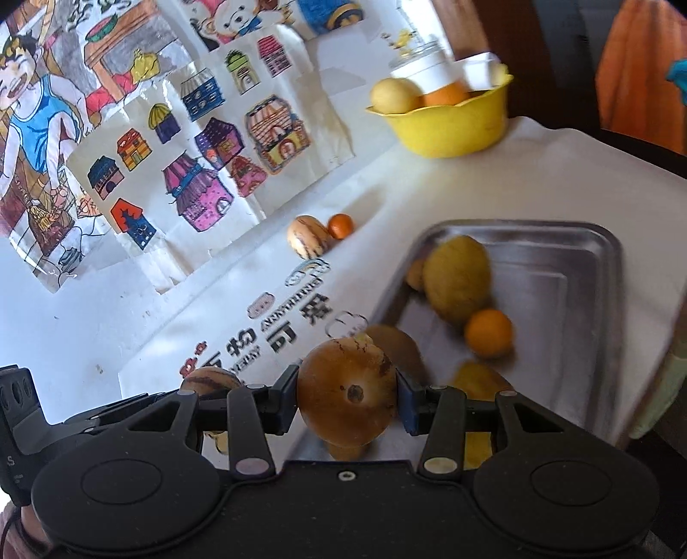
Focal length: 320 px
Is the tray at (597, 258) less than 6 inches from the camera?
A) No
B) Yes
A
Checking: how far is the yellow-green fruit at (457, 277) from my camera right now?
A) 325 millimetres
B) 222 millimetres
B
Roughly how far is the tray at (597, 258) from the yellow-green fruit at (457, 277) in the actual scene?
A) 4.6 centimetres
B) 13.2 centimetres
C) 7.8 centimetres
B
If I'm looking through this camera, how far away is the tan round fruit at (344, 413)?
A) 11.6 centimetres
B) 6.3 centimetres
A
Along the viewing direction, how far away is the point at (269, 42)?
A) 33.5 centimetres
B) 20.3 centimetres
A
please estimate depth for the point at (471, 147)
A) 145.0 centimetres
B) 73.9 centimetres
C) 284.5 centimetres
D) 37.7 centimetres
D
